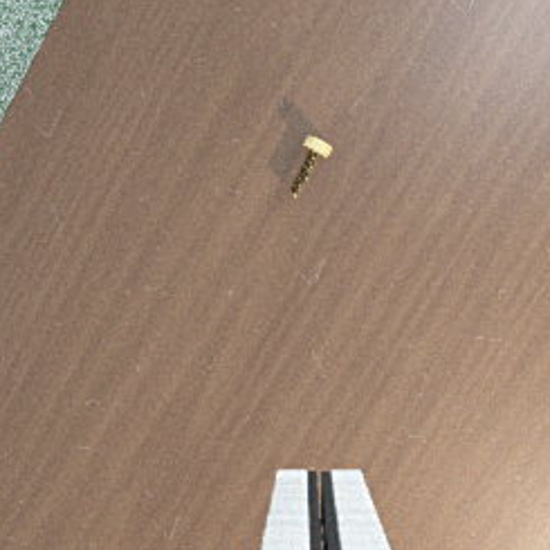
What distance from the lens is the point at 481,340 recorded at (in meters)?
0.434

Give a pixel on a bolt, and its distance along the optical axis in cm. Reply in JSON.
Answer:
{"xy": [310, 160], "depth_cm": 41.4}

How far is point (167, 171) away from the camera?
0.433 m

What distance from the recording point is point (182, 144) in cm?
43.0

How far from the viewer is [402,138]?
0.422 metres

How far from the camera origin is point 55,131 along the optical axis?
0.434 meters
